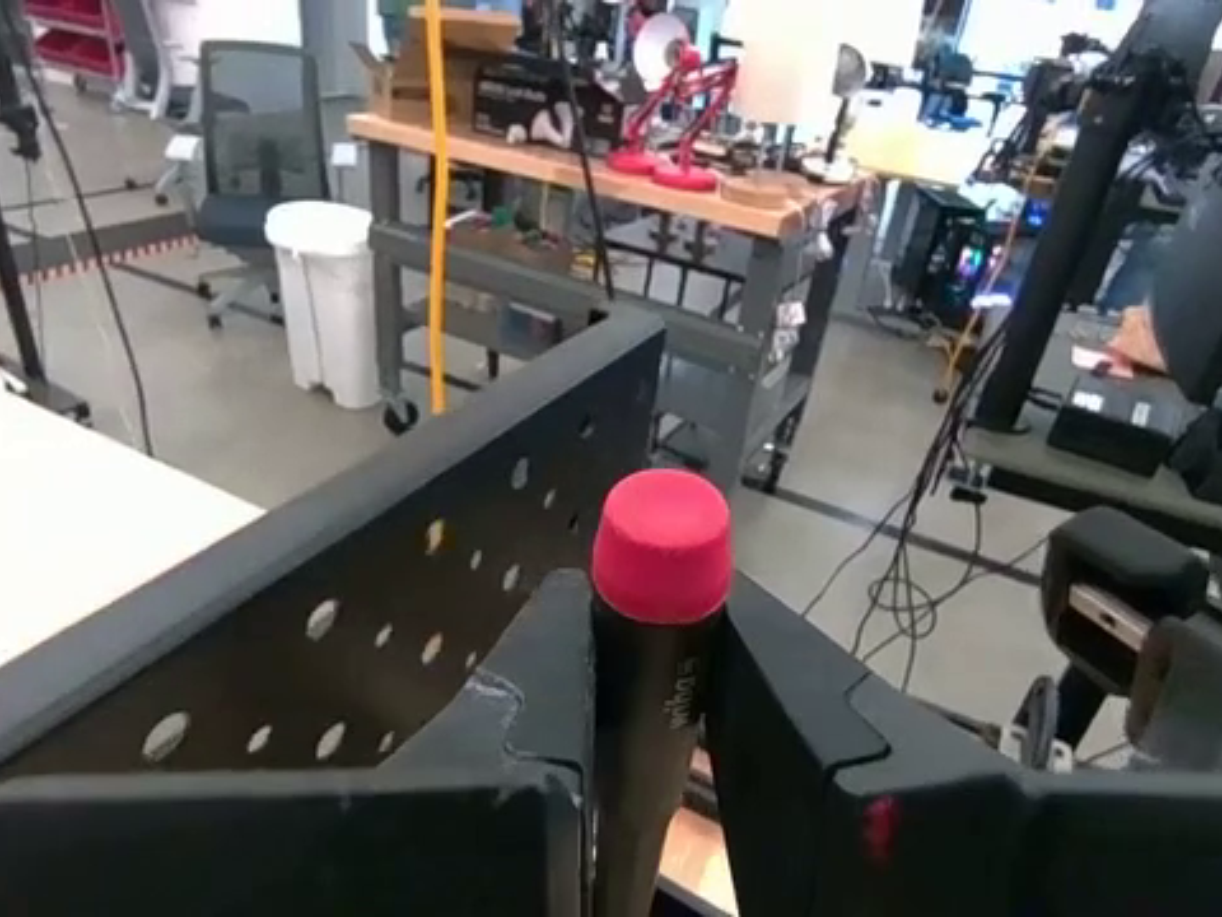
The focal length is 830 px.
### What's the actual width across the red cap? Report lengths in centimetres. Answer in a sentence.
The width across the red cap works out to 1.5 cm.

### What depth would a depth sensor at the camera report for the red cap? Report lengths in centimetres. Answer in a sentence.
The range from the camera to the red cap is 8.6 cm.

